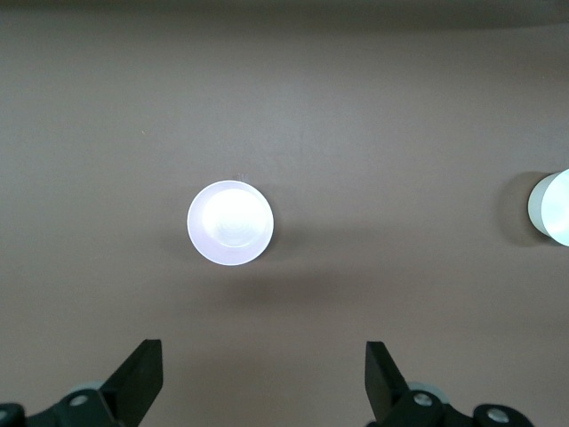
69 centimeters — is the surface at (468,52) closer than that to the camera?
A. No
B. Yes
B.
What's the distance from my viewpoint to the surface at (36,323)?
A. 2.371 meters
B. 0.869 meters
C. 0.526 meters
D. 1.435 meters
C.
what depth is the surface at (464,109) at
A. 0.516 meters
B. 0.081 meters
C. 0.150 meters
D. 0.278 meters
A.
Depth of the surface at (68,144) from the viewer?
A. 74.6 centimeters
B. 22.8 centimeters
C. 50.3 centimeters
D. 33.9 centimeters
C.
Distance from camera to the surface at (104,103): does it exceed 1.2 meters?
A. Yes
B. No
B.
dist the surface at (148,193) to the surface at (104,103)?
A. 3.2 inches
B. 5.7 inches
B.
